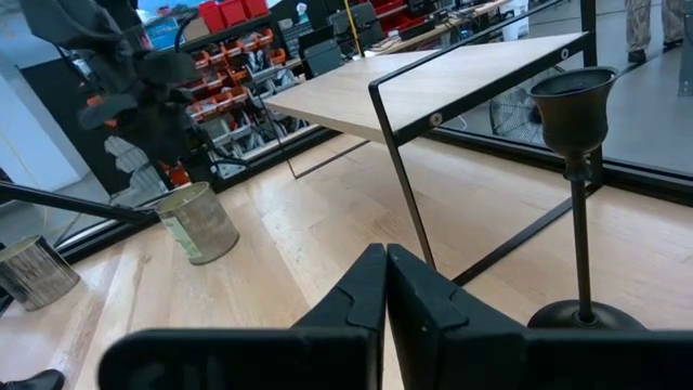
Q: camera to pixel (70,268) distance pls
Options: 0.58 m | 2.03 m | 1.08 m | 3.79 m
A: 0.58 m
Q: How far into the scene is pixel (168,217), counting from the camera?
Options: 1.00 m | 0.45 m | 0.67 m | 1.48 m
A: 0.45 m
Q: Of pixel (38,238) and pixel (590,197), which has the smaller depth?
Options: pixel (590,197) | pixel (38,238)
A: pixel (590,197)
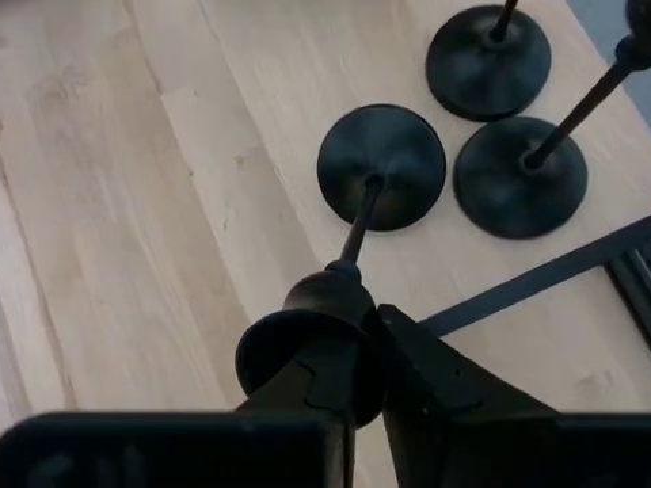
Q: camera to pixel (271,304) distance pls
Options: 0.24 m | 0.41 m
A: 0.41 m
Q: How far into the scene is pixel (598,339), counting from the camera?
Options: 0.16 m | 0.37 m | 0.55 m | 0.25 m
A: 0.37 m
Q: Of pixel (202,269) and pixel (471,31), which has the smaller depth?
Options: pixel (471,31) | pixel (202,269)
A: pixel (471,31)
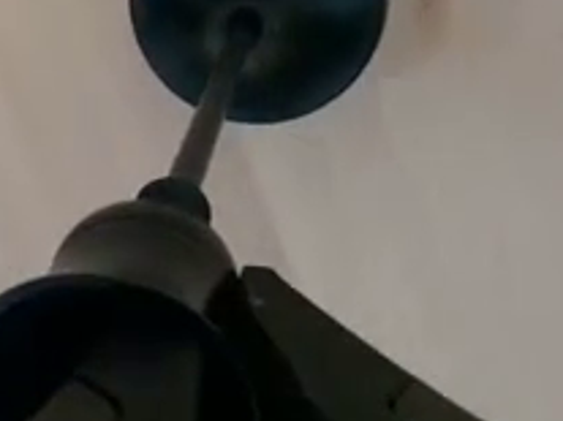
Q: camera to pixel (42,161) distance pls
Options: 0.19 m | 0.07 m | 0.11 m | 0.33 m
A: 0.33 m
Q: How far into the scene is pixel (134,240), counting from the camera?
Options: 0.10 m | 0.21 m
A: 0.10 m
